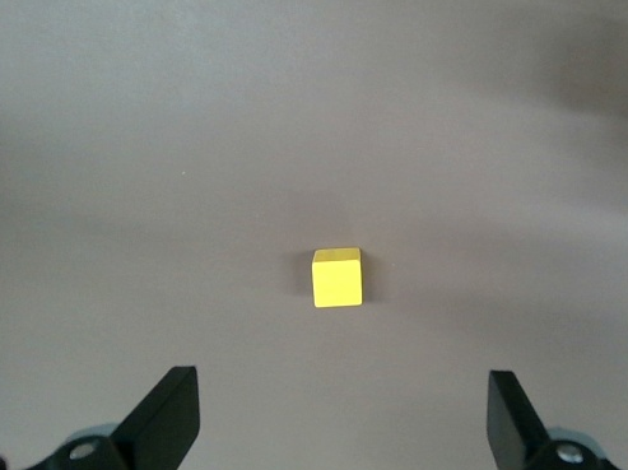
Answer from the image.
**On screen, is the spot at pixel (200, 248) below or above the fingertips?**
Above.

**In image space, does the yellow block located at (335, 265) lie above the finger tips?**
Yes.

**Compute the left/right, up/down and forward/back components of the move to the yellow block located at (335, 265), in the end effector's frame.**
Left 3.2 cm, down 4.3 cm, forward 33.8 cm.

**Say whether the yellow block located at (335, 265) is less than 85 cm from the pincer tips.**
Yes.

